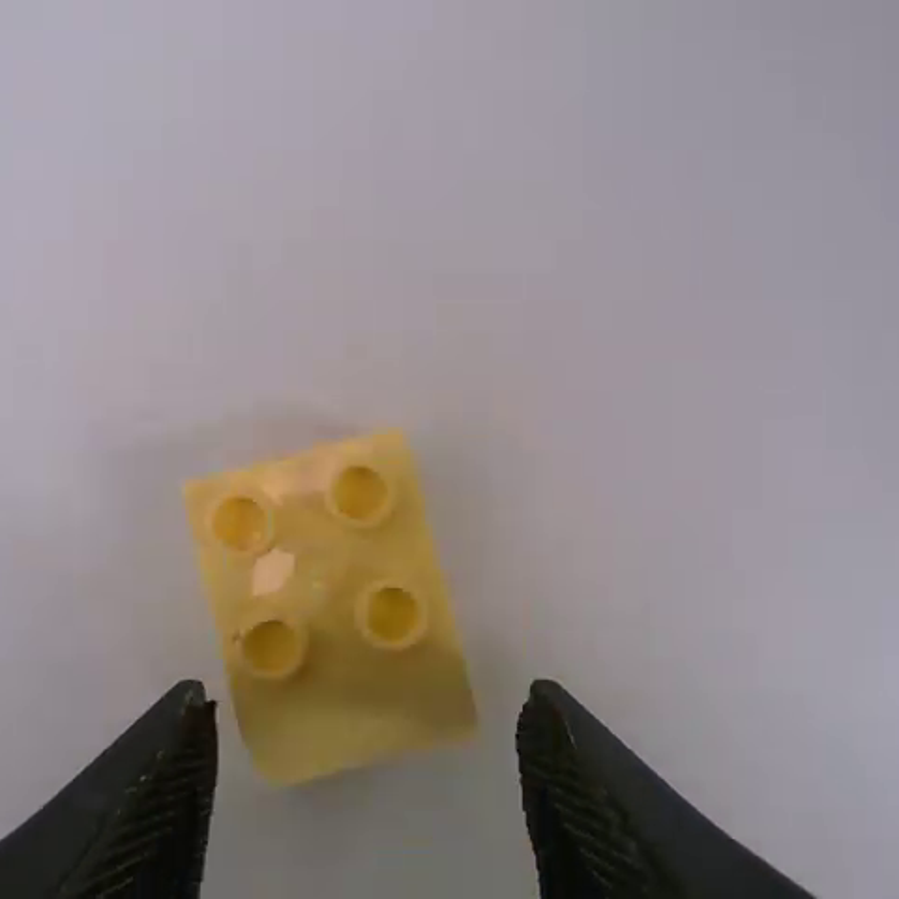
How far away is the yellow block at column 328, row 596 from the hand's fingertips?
1.7 centimetres in a straight line.
